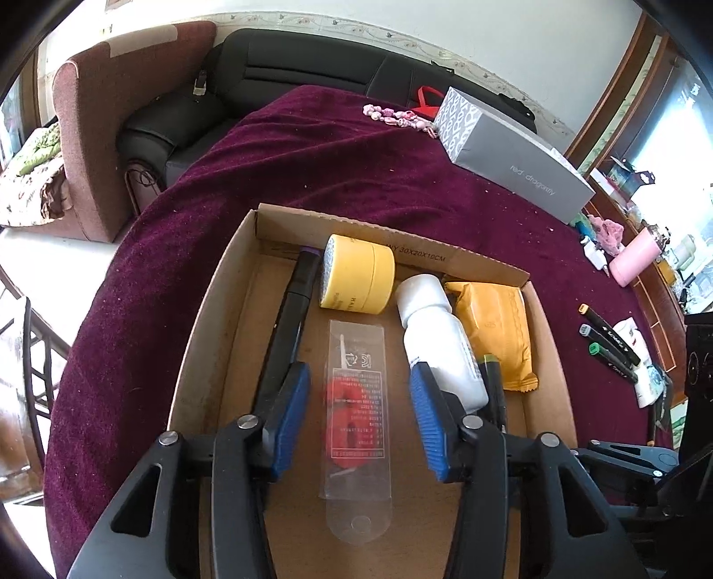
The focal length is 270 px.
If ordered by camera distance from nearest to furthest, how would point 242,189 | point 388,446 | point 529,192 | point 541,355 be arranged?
point 388,446 → point 541,355 → point 242,189 → point 529,192

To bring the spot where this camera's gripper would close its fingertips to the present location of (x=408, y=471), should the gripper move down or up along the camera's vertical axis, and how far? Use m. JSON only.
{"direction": "down", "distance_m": 0.047}

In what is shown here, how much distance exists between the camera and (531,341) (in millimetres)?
165

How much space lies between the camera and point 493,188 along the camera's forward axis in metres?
0.35

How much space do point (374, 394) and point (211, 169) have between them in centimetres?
20.4

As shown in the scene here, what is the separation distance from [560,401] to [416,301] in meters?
0.12

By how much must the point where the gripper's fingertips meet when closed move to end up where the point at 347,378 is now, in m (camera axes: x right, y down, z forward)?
(-0.005, 0.000, -0.010)

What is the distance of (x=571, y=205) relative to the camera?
1.188 ft

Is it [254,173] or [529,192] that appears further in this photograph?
[529,192]

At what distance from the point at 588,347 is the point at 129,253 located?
16.79 inches

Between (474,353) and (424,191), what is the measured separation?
0.19 m

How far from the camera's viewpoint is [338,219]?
0.467ft

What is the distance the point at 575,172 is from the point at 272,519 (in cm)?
65.7

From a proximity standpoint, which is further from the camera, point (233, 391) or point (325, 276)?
point (325, 276)

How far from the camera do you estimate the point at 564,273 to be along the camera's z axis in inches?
11.33

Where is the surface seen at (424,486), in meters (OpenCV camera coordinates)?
(0.033, 0.091, 0.110)

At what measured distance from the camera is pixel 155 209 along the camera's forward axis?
0.477ft

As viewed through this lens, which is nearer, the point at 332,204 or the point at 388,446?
the point at 388,446

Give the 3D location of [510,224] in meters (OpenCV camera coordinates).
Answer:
(0.196, -0.099, 0.301)

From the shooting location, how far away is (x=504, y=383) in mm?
149

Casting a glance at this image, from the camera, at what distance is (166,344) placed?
4.36 inches

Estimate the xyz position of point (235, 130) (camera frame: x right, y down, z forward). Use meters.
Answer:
(-0.134, -0.186, 0.233)

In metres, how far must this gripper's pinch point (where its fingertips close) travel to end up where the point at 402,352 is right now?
0.03

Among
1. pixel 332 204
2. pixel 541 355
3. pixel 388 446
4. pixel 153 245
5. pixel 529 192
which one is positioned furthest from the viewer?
pixel 529 192

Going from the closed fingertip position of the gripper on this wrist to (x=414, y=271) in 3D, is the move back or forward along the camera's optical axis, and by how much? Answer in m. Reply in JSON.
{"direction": "forward", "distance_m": 0.043}

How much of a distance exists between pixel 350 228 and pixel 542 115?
1898 mm

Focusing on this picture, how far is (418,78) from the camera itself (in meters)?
0.95
